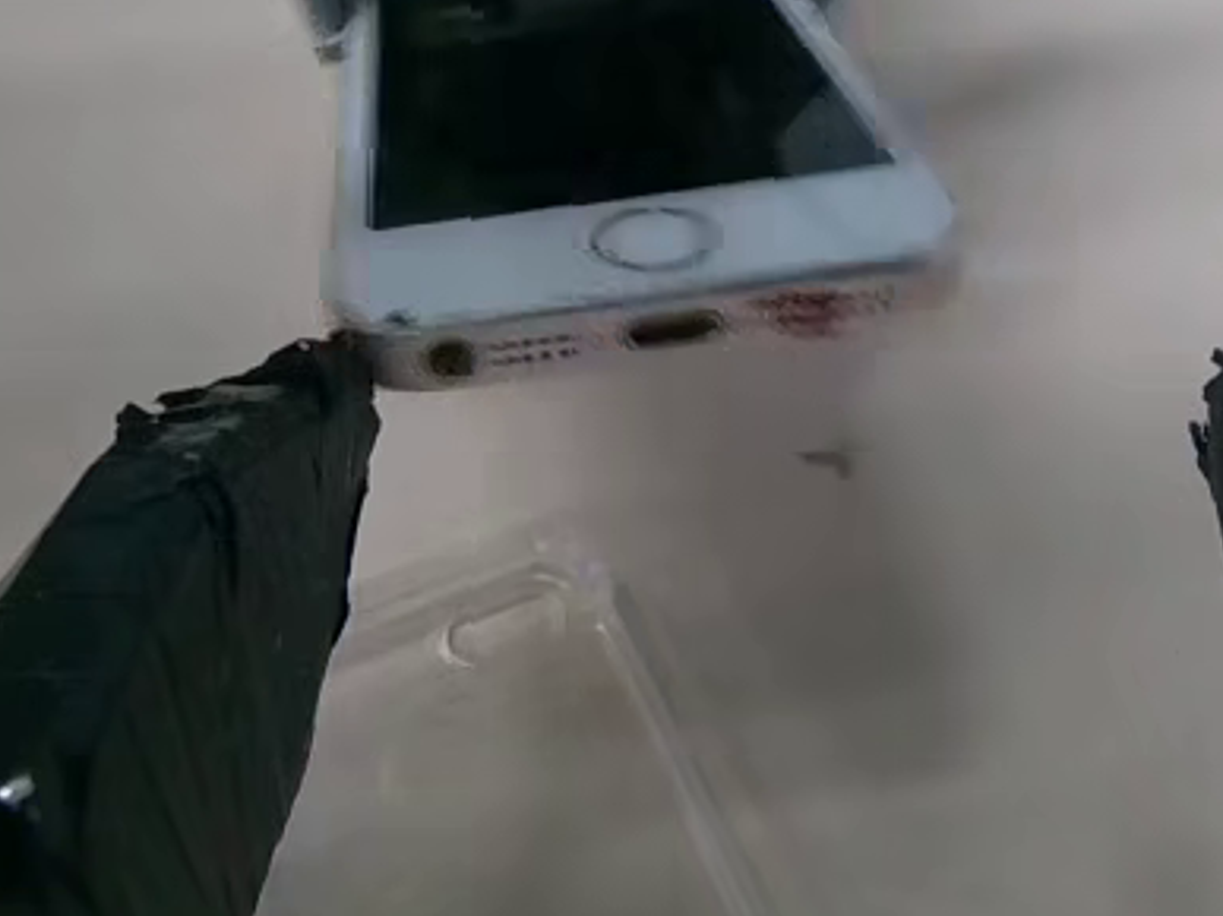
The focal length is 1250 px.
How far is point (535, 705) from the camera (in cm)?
16.0
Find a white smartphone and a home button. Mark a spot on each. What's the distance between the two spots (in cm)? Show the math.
White smartphone: at (620, 143), depth ≈ 13.4 cm
Home button: at (649, 238), depth ≈ 11.7 cm
Difference across the image ≈ 1.1 cm
Depth difference = 13.4 - 11.7 = 1.7 cm
Total distance = √(difference across the image² + depth difference²) = √(1.1² + 1.7²) = 2.0 cm
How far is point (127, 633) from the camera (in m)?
0.06
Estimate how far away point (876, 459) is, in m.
0.19
